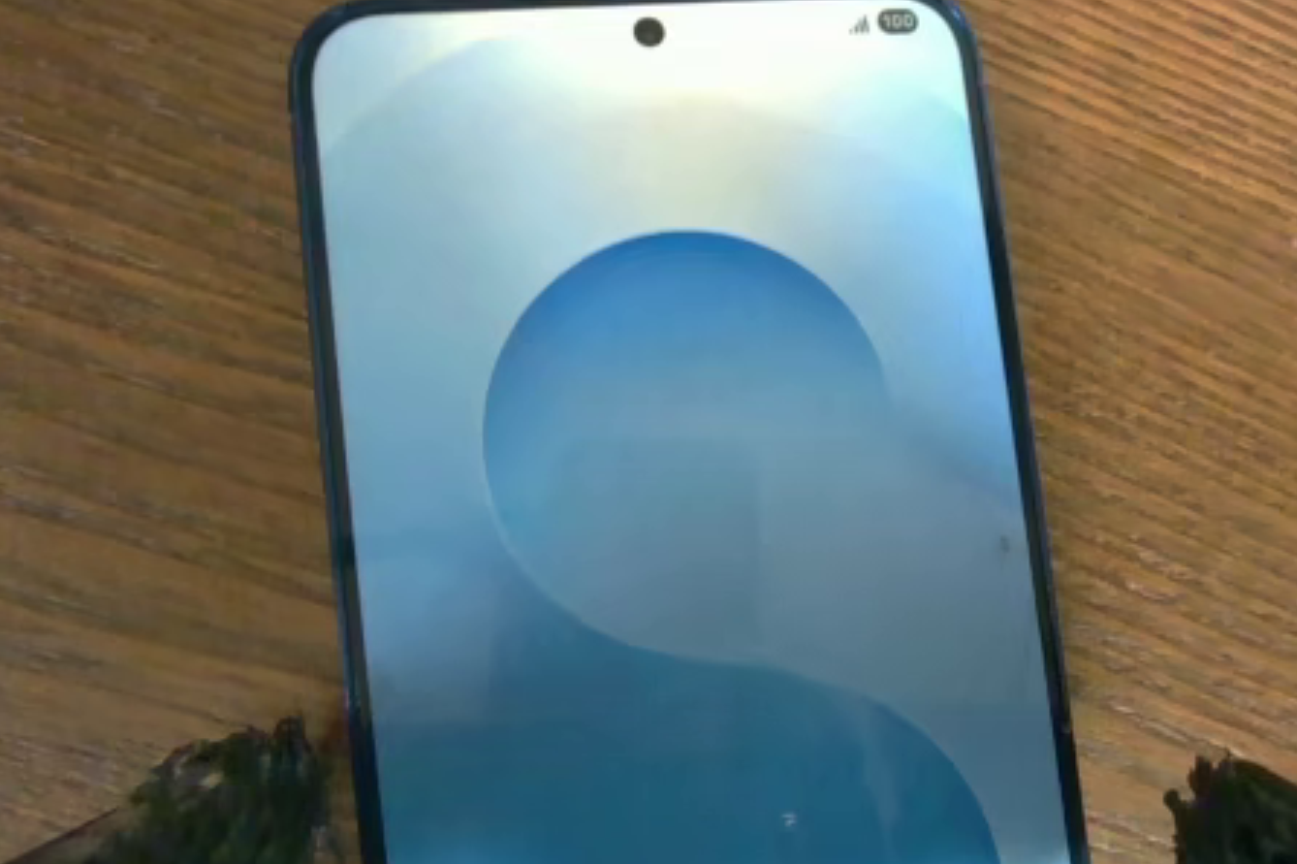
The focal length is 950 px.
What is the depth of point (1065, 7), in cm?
12.7
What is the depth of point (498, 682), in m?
0.10
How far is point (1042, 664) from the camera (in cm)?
11.0
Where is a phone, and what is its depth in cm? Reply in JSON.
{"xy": [713, 728], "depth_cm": 10.3}
